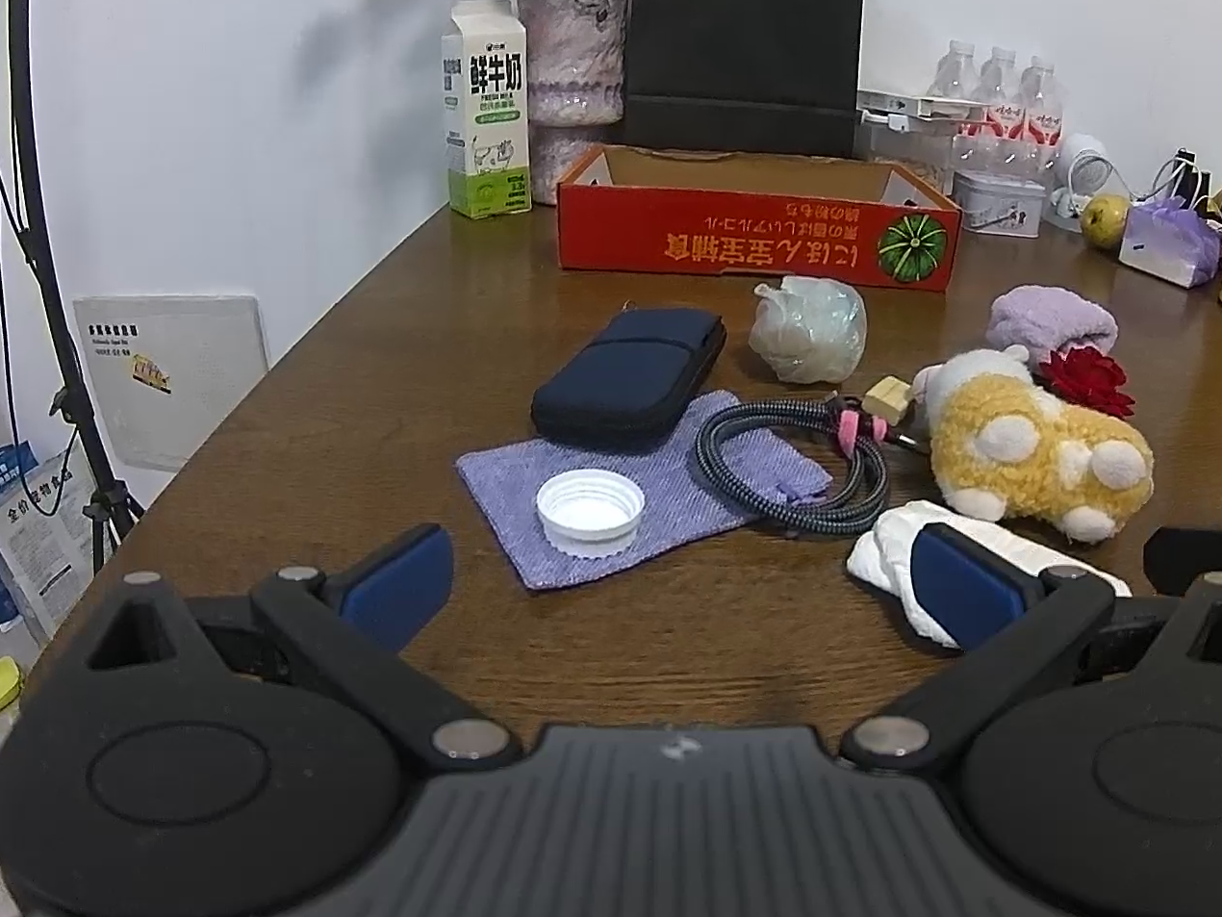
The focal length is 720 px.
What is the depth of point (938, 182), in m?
0.787
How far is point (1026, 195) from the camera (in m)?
0.770
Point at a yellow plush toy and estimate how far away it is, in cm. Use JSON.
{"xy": [1015, 451], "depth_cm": 26.6}
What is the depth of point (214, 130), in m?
0.827
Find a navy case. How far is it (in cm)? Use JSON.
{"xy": [625, 391], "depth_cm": 33.3}
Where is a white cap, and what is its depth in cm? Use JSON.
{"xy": [588, 508], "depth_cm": 26.7}
